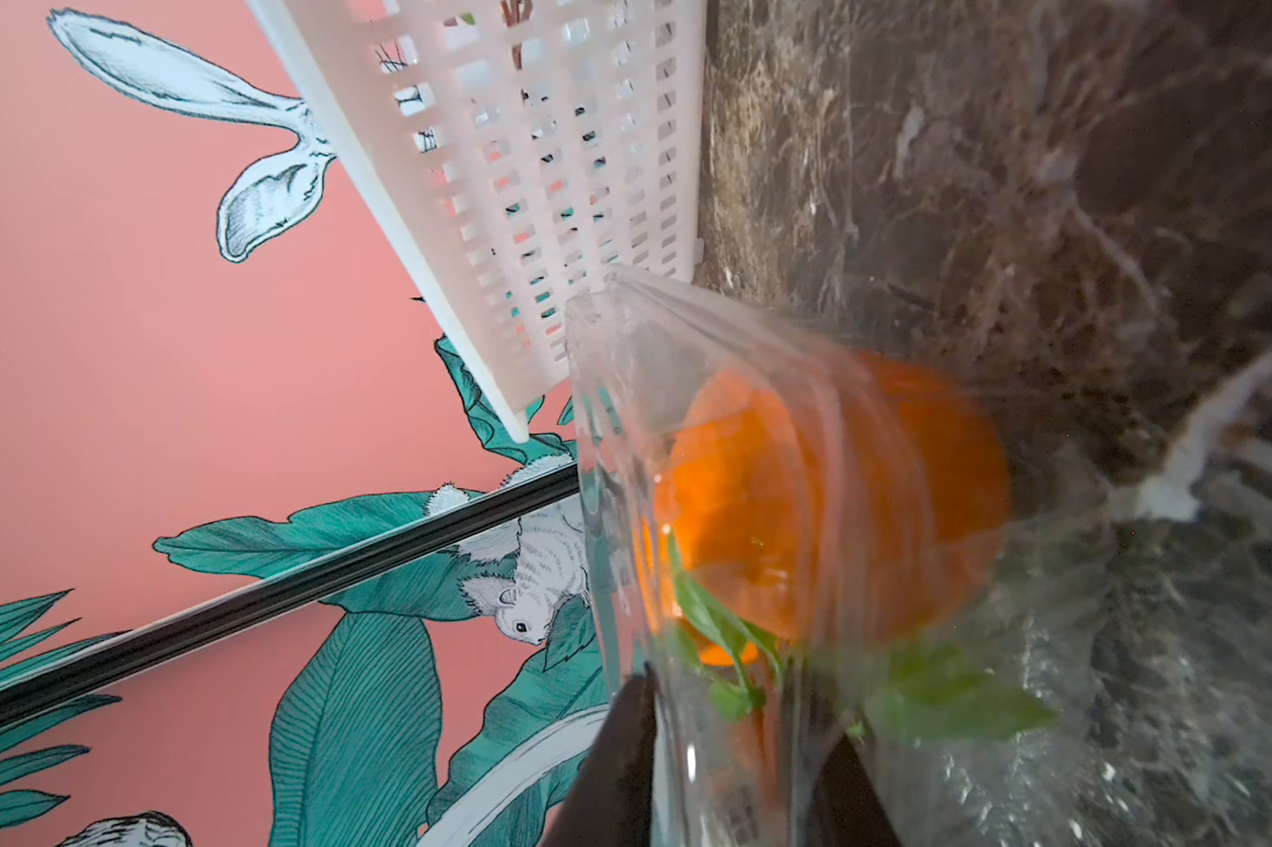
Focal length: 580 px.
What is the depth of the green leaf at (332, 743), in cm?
68.5
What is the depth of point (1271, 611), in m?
0.08
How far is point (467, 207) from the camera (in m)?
0.15
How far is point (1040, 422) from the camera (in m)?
0.11
